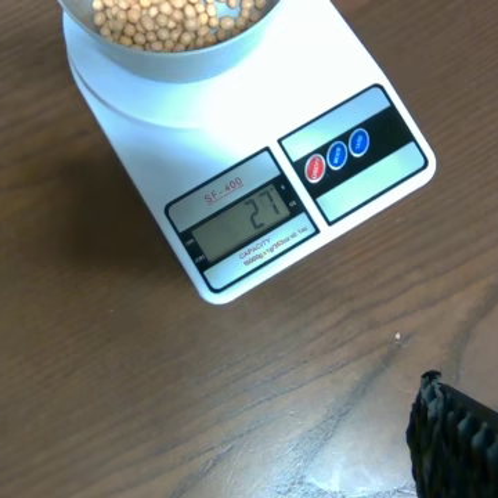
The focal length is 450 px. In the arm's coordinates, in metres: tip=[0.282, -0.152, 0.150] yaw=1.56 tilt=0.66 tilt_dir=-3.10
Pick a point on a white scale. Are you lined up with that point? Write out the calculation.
White scale: pixel (271, 151)
Where the gripper would land, going straight down: (212, 368)
Gap right in the picture ≈ 0.033 m
Gap up in the picture ≈ 0.116 m
Picture right, in the arm's axes = (cos(yaw), sin(yaw)) = (cos(1.56), sin(1.56)) = (0.011, 1.000)
Picture up, in the arm's axes = (-sin(yaw), cos(yaw)) = (-1.000, 0.011)
Move = gap right · picture right + gap up · picture up = 0.033 · (0.011, 1.000) + 0.116 · (-1.000, 0.011) = (-0.116, 0.034) m
New position = tip + move = (0.282, -0.152) + (-0.116, 0.034) = (0.166, -0.118) m
Length of the move = √((-0.116)² + 0.034²) = 0.121 m
Lined up (within 0.02 m)? 0.121 ≥ 0.02, so no
